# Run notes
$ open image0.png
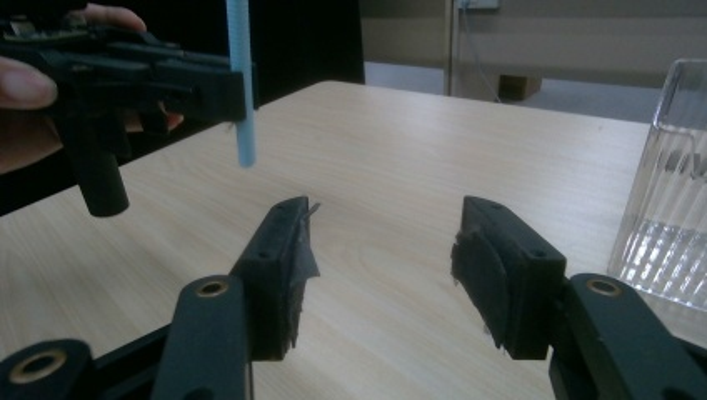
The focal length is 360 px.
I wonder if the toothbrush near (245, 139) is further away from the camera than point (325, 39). no
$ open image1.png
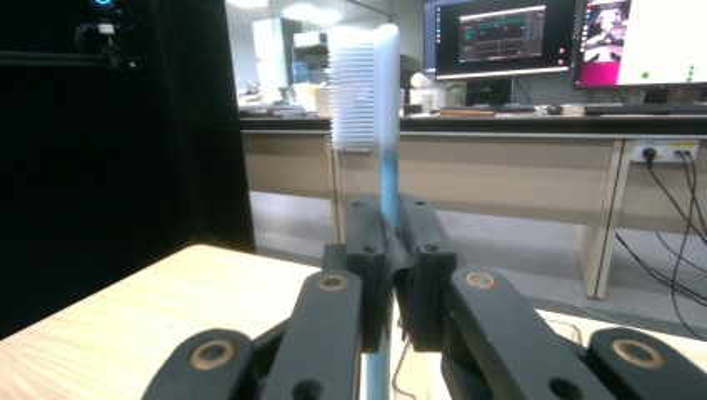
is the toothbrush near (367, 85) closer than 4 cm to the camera no
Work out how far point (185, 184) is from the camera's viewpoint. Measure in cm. about 150.4 cm
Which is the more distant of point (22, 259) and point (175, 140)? point (175, 140)
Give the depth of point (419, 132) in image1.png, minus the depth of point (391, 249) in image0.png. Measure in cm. 84.2 cm
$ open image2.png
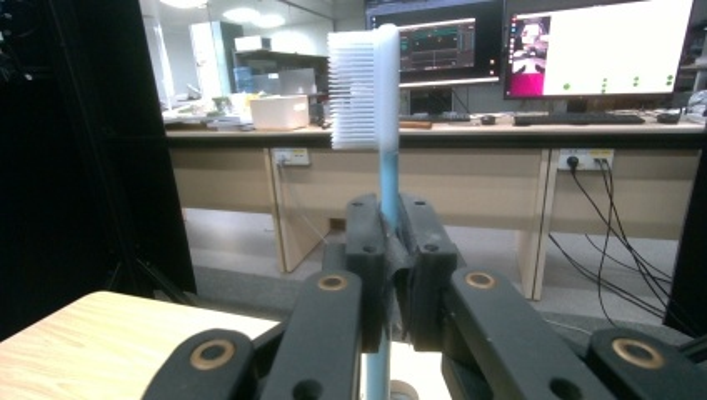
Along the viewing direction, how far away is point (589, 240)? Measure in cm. about 188.6 cm
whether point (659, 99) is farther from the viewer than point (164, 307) yes
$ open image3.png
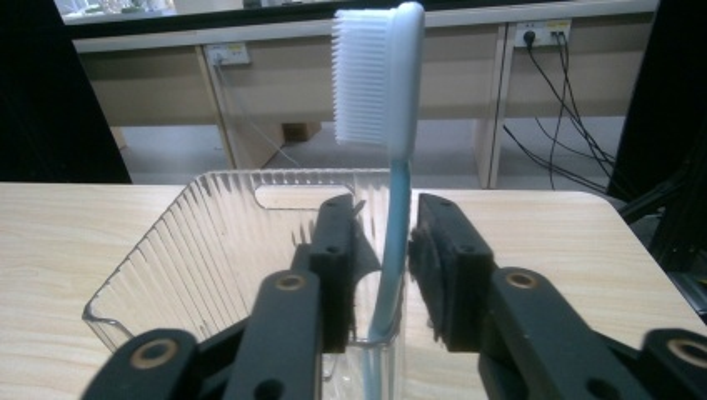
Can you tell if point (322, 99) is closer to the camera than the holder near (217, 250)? no
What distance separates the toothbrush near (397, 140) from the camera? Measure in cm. about 9.2 cm
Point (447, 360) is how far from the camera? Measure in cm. about 21.3 cm
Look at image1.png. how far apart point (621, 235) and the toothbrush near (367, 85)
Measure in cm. about 219.9 cm
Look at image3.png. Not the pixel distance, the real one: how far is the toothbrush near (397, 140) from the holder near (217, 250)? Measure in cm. about 14.3 cm
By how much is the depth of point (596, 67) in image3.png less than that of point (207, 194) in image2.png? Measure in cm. 60.9 cm
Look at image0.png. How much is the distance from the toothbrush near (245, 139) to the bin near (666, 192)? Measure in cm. about 22.1 cm
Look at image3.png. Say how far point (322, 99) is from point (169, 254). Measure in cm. about 142.2 cm
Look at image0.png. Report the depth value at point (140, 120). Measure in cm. about 23.3 cm
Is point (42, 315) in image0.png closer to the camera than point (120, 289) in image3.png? no
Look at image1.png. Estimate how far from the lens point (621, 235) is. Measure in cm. about 181.7 cm
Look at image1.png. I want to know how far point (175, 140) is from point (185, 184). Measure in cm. about 18.2 cm
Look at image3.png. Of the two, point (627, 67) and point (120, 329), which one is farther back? point (627, 67)
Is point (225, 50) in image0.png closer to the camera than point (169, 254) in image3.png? no
